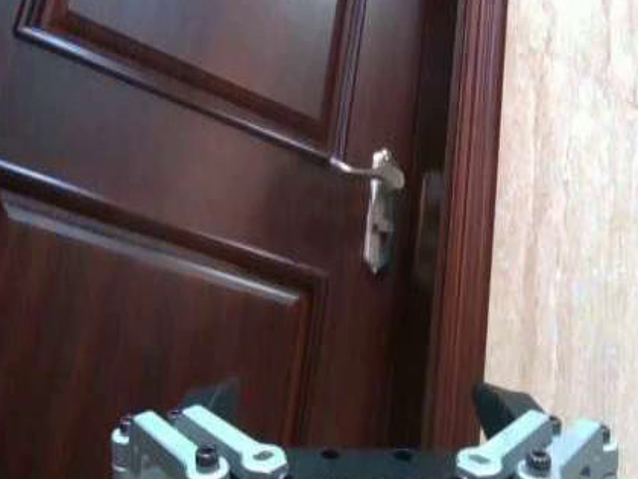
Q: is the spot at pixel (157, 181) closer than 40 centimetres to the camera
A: No
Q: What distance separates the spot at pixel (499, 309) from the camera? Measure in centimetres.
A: 69.4 centimetres
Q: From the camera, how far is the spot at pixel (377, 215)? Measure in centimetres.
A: 75.5 centimetres
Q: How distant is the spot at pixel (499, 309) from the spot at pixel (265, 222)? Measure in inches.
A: 13.6 inches
